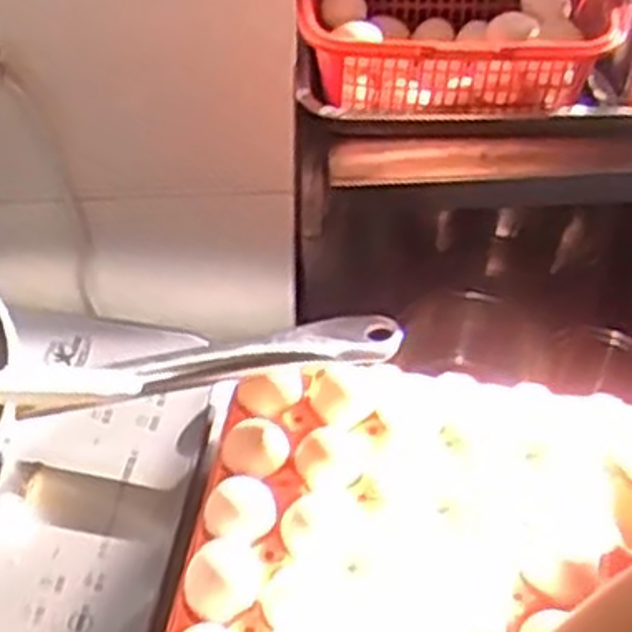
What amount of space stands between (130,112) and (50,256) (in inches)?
7.55

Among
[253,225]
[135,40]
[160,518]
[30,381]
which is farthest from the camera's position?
[253,225]

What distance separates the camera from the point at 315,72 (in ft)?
3.34

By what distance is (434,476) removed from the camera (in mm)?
717

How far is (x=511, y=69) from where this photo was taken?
98.4cm

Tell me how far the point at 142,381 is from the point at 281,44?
40.5cm

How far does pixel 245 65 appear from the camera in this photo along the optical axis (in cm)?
98.8

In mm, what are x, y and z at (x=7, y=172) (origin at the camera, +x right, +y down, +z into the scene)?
(-276, -128, 1005)

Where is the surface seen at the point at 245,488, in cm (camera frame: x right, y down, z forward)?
(-4.3, 10.5, 69.0)

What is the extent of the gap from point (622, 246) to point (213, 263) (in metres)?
0.75

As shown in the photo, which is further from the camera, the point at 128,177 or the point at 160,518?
the point at 128,177

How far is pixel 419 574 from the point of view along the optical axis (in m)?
0.67

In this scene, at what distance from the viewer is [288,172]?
1057 mm

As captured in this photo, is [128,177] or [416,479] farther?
[128,177]

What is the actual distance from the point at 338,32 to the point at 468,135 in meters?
0.15

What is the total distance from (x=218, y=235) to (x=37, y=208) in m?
0.17

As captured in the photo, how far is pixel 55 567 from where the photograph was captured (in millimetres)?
685

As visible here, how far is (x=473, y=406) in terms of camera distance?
759 mm

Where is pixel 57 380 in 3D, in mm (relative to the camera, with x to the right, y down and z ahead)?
(-157, 39, 681)

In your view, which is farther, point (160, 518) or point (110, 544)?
point (160, 518)

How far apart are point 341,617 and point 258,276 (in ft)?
1.82

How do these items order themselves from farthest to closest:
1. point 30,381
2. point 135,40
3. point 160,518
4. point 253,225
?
point 253,225 → point 135,40 → point 160,518 → point 30,381

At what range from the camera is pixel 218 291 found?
116.5 cm
